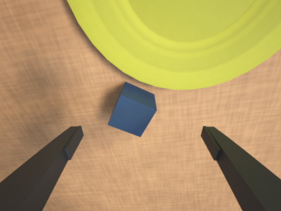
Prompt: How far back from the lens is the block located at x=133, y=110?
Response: The block located at x=133, y=110 appears at a camera distance of 5.6 inches.

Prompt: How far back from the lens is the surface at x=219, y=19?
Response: The surface at x=219, y=19 appears at a camera distance of 5.2 inches.

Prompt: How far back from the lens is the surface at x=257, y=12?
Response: The surface at x=257, y=12 appears at a camera distance of 5.0 inches.

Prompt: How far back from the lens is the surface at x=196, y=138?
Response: The surface at x=196, y=138 appears at a camera distance of 8.2 inches.

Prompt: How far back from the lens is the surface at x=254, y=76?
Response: The surface at x=254, y=76 appears at a camera distance of 6.4 inches.

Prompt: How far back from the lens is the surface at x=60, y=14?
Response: The surface at x=60, y=14 appears at a camera distance of 5.4 inches.

